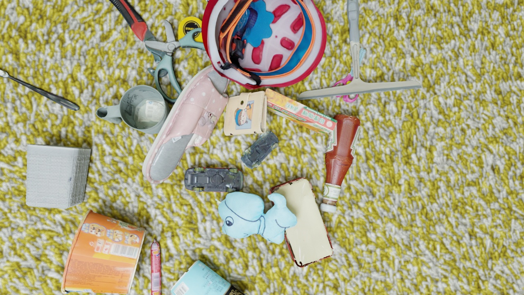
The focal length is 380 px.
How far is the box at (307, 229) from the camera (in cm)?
76.3
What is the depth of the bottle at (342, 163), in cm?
79.0
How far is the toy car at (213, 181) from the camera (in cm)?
76.8
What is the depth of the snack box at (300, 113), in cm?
77.7
